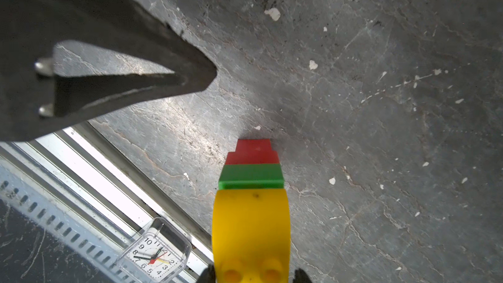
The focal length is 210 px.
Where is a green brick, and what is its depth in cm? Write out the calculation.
Position in the image: (235, 180)
Edges: (220, 177), (282, 175)
Size in the image = √((282 − 220)² + (177 − 175)²) = 62 px
Actual size ≈ 3.3 cm
Distance = focal length × actual size ÷ size in the image = 210 × 3.3 ÷ 62 = 11.2 cm
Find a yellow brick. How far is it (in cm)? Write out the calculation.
Position in the image: (252, 216)
Edges: (212, 250), (289, 250)
Size in the image = 289 − 212 = 77 px
Actual size ≈ 3.4 cm
Distance = focal length × actual size ÷ size in the image = 210 × 3.4 ÷ 77 = 9.3 cm
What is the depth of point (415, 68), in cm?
18.8
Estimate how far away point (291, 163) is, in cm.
22.0
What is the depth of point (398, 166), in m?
0.222
